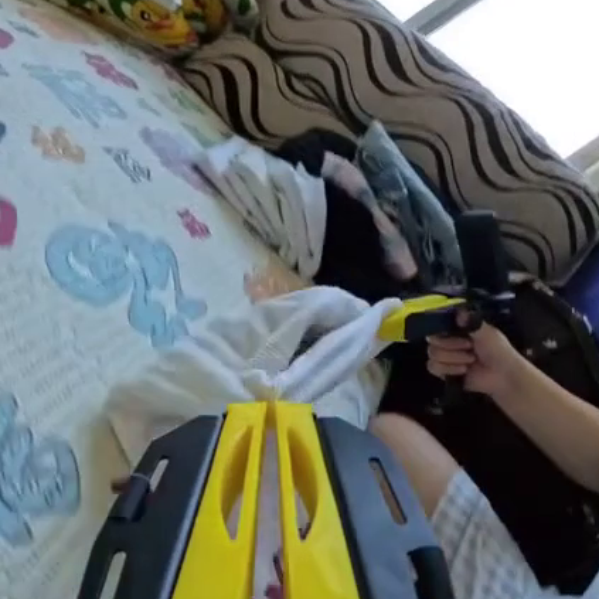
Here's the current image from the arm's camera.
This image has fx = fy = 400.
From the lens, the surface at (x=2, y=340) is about 9 in away.
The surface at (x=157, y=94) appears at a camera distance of 33 in.
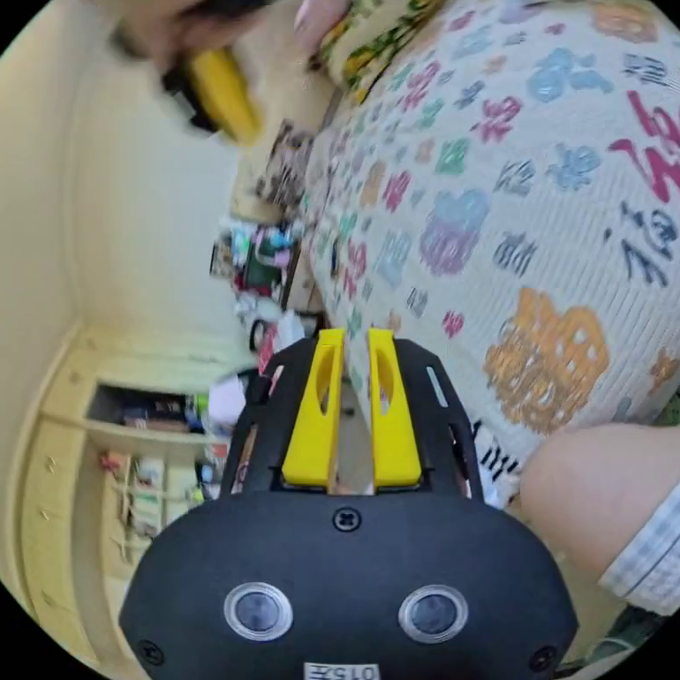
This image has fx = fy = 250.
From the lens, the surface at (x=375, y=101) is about 33 in away.
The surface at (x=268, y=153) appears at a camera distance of 65 in.
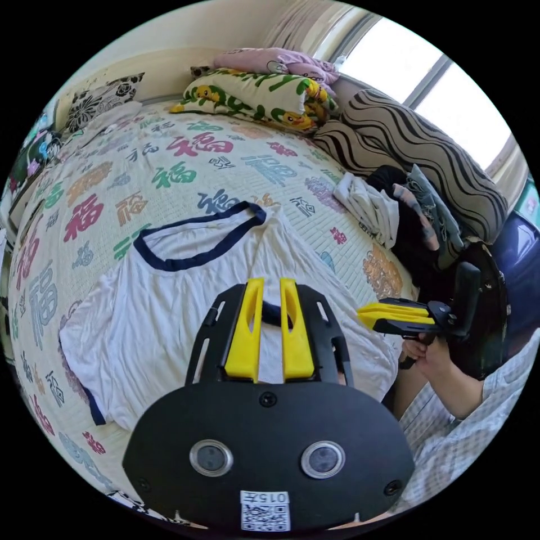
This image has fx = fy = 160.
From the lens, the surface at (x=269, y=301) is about 10 in away.
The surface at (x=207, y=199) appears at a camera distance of 12 in.
